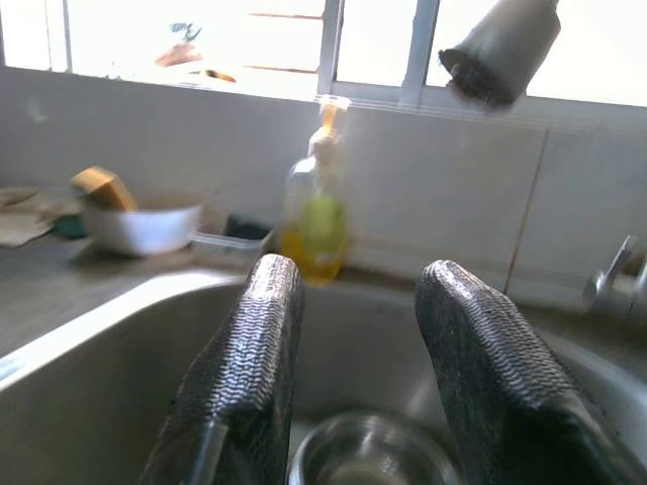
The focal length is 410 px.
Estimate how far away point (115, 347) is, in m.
0.328
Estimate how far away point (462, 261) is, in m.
0.476
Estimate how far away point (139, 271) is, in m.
0.425
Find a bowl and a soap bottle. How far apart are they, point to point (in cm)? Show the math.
Bowl: at (358, 449), depth ≈ 44.7 cm
Soap bottle: at (315, 232), depth ≈ 43.2 cm
Offset in the image plane ≈ 24.0 cm
Depth offset = 44.7 - 43.2 = 1.5 cm
Distance = sqrt(offset in the image plane^2 + depth offset^2) = sqrt(24.0^2 + 1.5^2) = 24.0 cm
